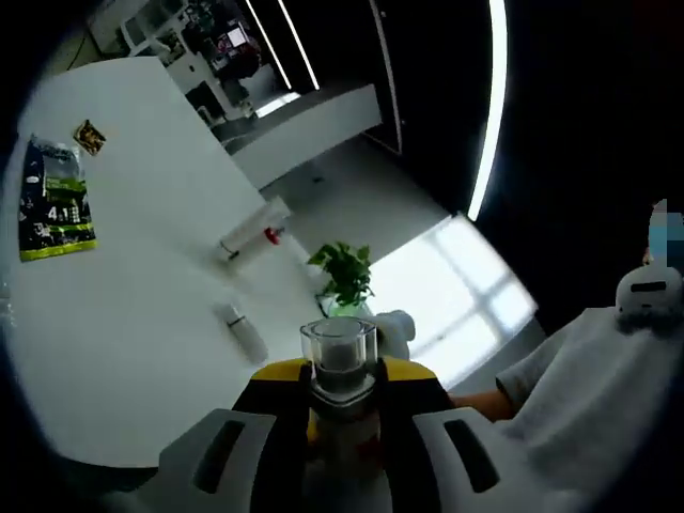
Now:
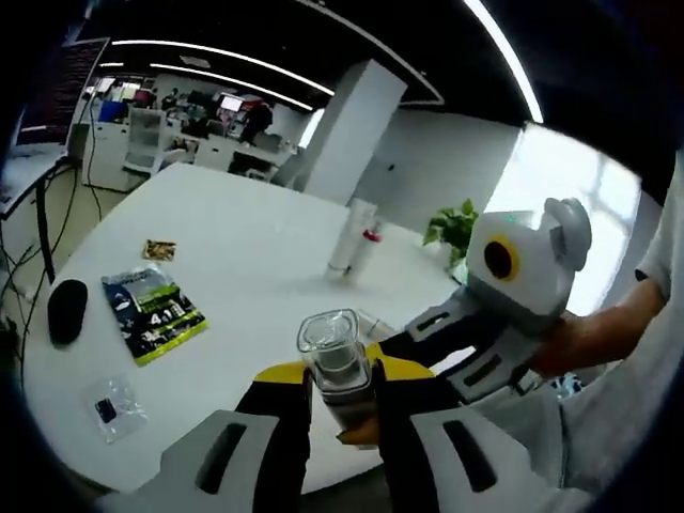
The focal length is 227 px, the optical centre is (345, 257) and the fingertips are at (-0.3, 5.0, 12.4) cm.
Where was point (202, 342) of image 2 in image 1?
[83, 261]
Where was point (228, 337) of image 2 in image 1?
[107, 268]
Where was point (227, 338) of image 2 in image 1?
[106, 268]
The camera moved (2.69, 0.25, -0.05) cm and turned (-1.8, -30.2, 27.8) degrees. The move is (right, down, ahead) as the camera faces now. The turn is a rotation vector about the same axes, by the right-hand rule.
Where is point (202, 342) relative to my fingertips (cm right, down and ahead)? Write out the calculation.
In image 1: (83, 261)
Lens distortion: too large to triangulate
Estimated depth ~ 21.7 cm
Right of the camera ~ -17.0 cm
Down from the camera ~ 10.2 cm
From the fingertips = (right, down, depth) - fingertips = (-17.0, 10.2, 21.7) - (-0.3, 5.0, 12.4) = (-16.7, 5.2, 9.3) cm
Between the fingers? no
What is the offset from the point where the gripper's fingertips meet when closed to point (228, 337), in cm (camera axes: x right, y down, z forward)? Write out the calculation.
In image 1: (107, 268)
Lens distortion: too large to triangulate
Estimated depth ~ 24.5 cm
Right of the camera ~ -14.8 cm
Down from the camera ~ 10.1 cm
From the fingertips = (right, down, depth) - fingertips = (-14.8, 10.1, 24.5) - (-0.3, 5.0, 12.4) = (-14.5, 5.1, 12.1) cm
Between the fingers? no
